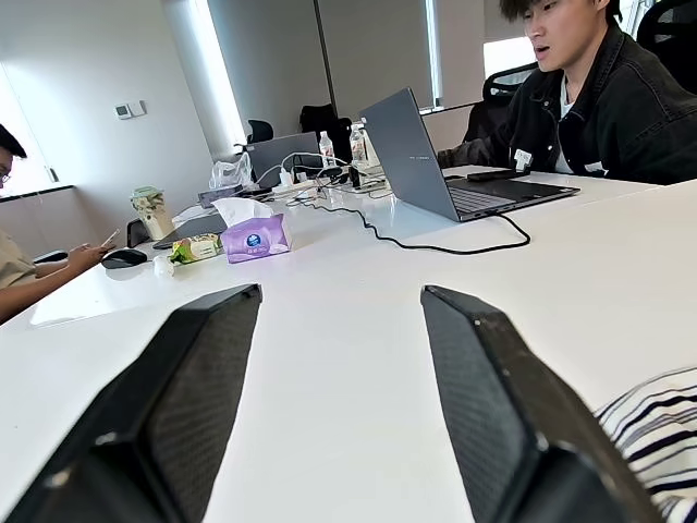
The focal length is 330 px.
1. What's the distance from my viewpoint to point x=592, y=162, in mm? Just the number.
773
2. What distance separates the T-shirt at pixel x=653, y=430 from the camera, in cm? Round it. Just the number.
19
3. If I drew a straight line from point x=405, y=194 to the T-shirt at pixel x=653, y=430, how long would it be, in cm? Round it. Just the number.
70
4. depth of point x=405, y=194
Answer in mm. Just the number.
824
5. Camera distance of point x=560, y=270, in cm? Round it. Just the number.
39
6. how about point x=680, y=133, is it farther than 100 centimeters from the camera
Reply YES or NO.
NO.
